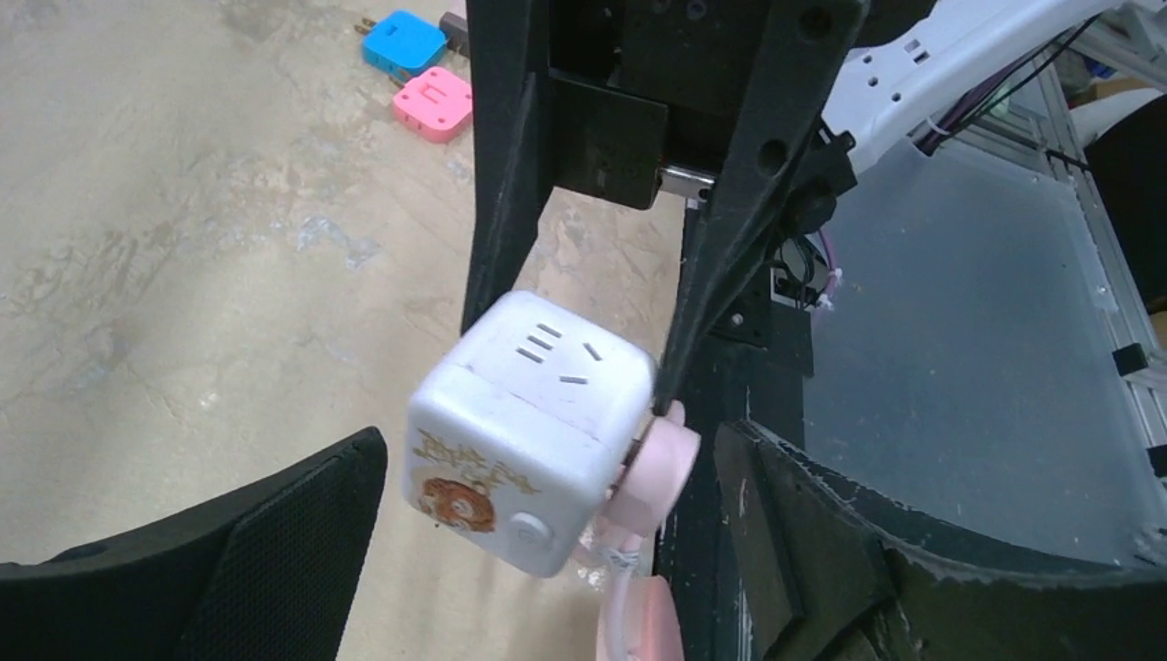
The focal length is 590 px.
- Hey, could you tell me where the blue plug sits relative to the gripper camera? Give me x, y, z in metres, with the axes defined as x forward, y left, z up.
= (0.510, 0.165, 0.252)
